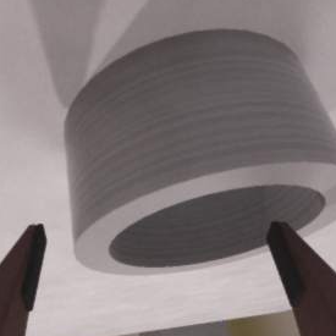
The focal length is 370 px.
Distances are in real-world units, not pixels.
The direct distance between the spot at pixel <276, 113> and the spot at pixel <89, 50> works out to 2.2 inches.
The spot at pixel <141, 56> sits 4.4 inches from the camera.
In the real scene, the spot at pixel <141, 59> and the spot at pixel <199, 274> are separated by 13.7 inches, point to point.
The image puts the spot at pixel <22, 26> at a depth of 3.8 inches.
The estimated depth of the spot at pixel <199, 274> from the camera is 16.5 inches.
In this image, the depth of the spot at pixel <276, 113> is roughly 4.0 inches.
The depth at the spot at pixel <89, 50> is 4.3 inches.
